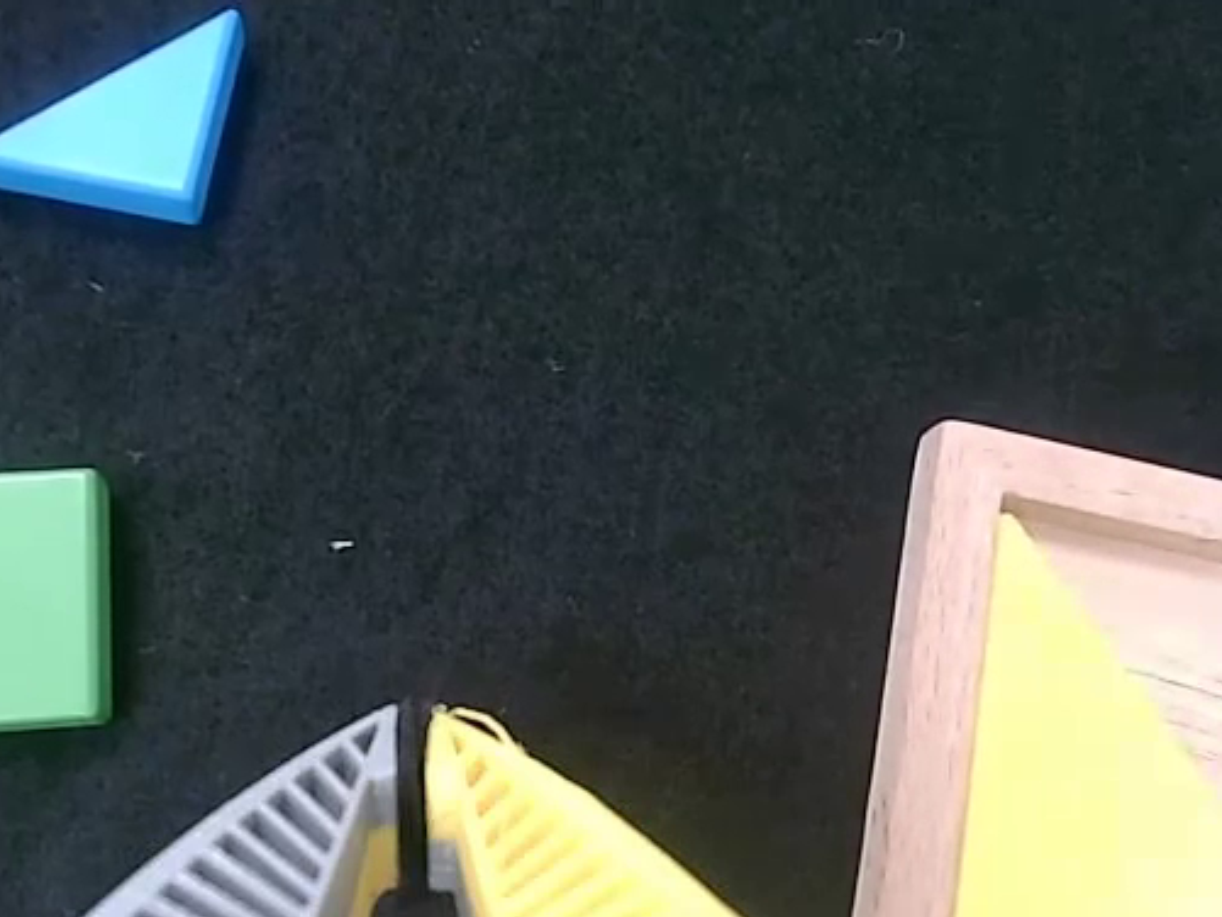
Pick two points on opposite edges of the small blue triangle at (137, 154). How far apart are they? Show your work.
Actual size ≈ 2.5 cm
Edges: (97, 82), (174, 221)
Apparent size = √((174 - 97)² + (221 - 82)²) = 159 px
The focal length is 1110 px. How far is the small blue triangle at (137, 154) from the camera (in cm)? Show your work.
Distance from the camera = focal length × actual size / apparent size = 1110 × 2.5 / 159 = 17.5 cm
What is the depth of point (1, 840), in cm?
15.2
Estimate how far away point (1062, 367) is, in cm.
17.7
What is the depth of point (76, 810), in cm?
15.3
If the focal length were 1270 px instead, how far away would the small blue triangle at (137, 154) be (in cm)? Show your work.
Distance from the camera = focal length × actual size / apparent size = 1270 × 2.5 / 159 = 20.0 cm
